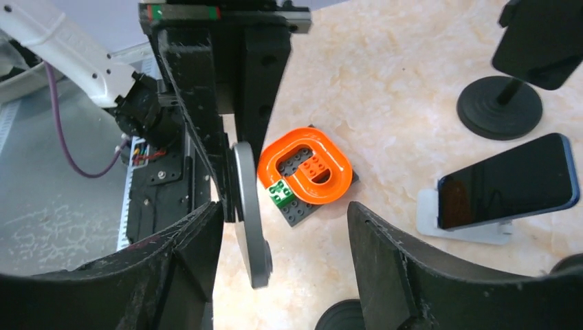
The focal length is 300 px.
how far till the fingertips are even with the black phone stand @ (498, 101)
Measure in centimetres. A rough figure will do. Write numbers in words.

twenty-eight centimetres

If the end effector travels 20 centimetres straight along where it's pointed, does it stop short of the white holder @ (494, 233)?

no

Lateral offset, tool tip to the black phone stand @ (498, 101)? Measure in centimetres. A rough figure will do. Write numbers in words.

right by thirty-one centimetres

